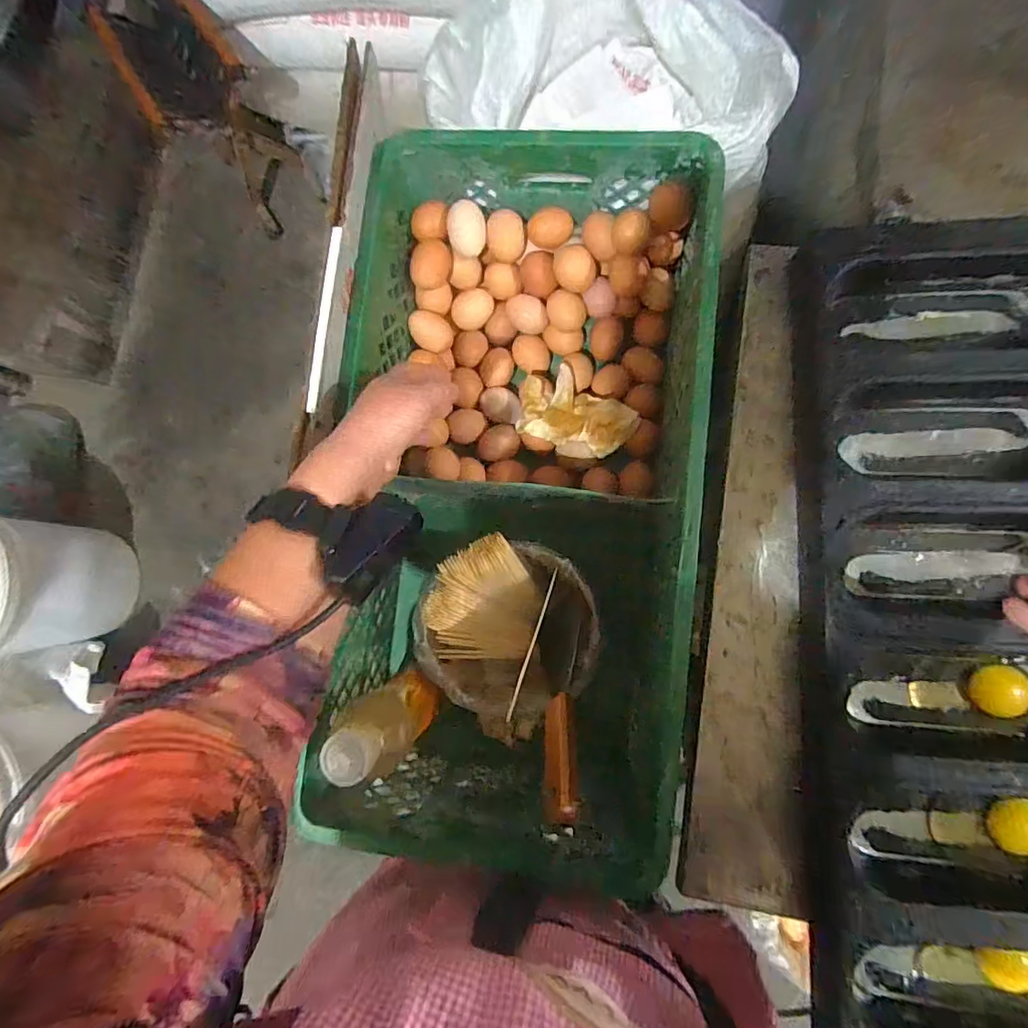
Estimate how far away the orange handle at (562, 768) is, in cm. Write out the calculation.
Endpoints: (556, 695), (562, 828)
True size ≈ 11.2 cm
Size in the image = √((562 − 556)² + (828 − 695)²) = 133 px
Focal length ≈ 530 px
Distance = focal length × true size / size in the image = 530 × 11.2 / 133 = 44.6 cm
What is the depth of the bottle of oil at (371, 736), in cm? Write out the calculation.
Endpoints: (326, 780), (427, 679)
True size ≈ 12.9 cm
Size in the image = √((427 − 326)² + (780 − 679)²) = 143 px
Distance = focal length × true size / size in the image = 530 × 12.9 / 143 = 47.8 cm
